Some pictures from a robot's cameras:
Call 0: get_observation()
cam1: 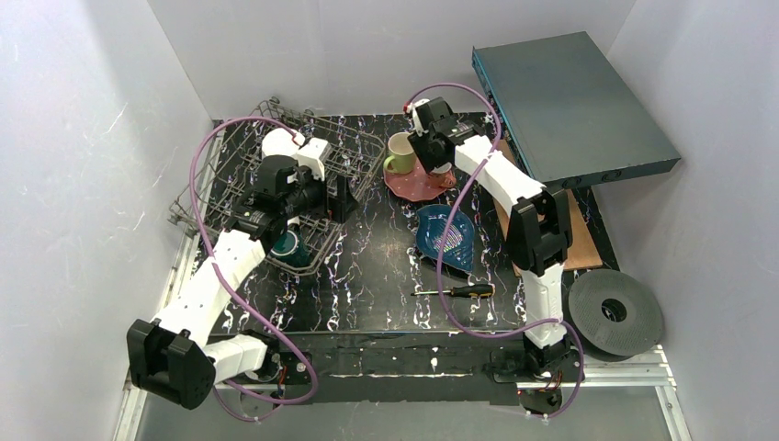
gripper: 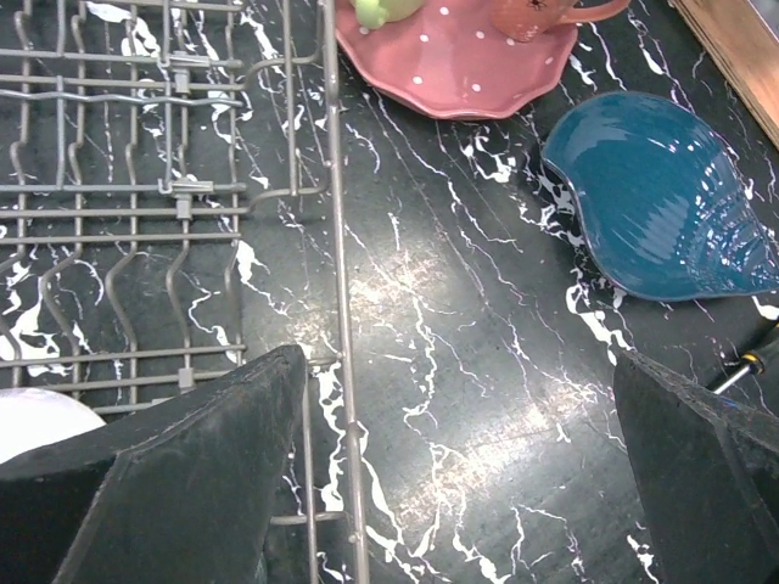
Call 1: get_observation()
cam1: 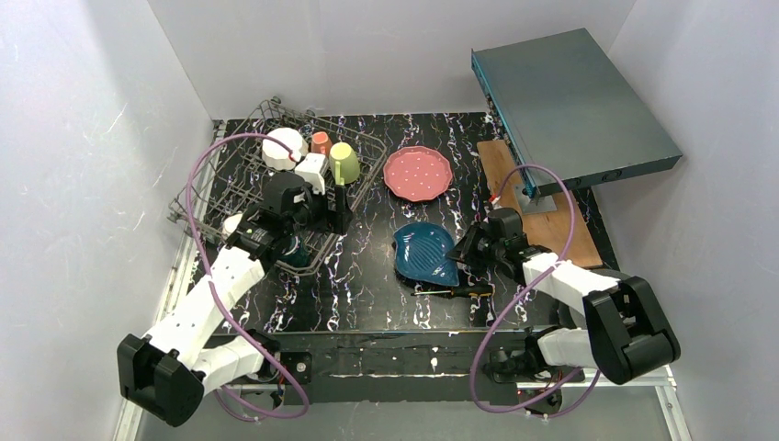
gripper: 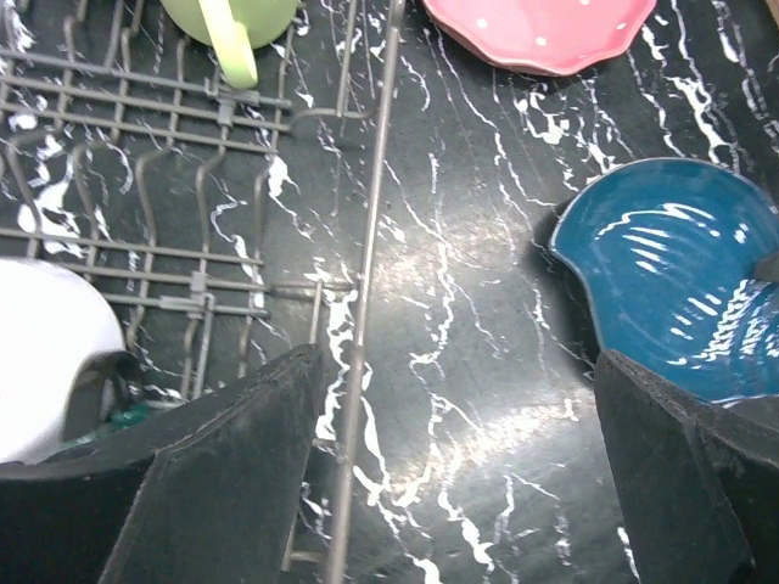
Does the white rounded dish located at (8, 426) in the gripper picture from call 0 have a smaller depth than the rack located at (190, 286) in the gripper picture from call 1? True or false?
true
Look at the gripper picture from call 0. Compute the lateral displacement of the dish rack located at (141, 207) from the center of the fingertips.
19.7cm to the left
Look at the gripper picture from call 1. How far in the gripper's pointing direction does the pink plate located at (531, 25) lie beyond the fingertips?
~30.6cm
